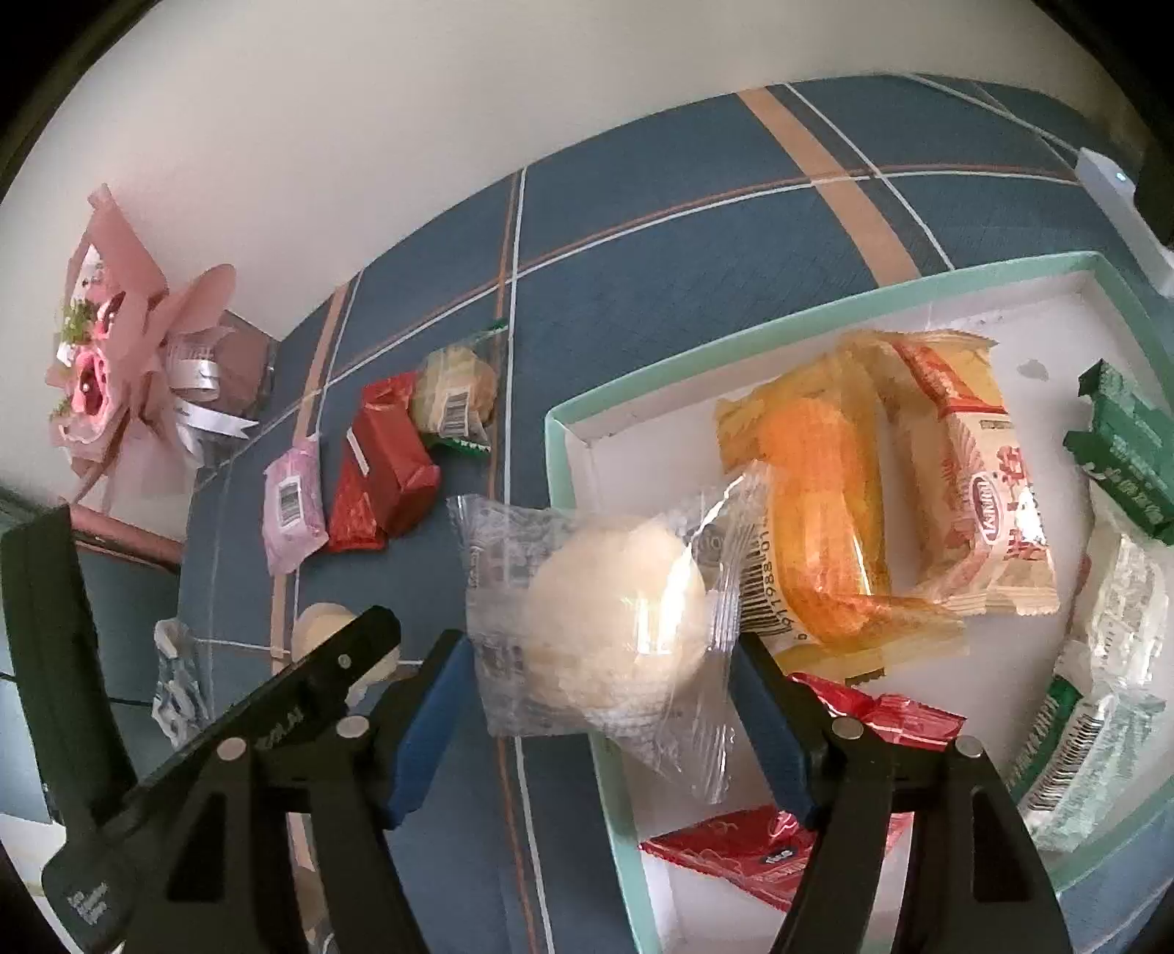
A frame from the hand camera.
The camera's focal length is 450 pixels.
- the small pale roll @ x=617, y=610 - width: 4 cm
